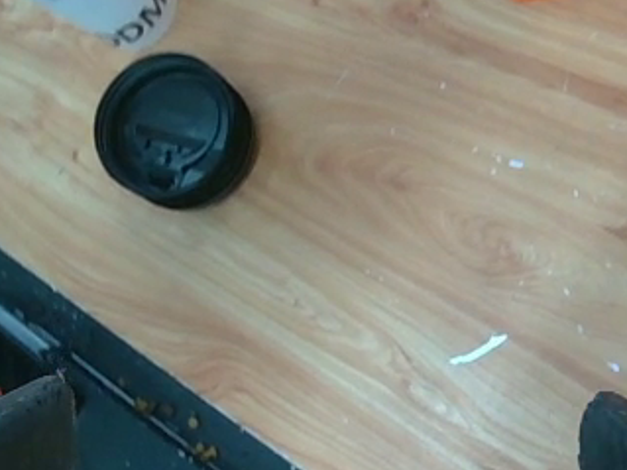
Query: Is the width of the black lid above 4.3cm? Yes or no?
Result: Yes.
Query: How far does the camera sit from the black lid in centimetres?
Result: Approx. 52.8cm.
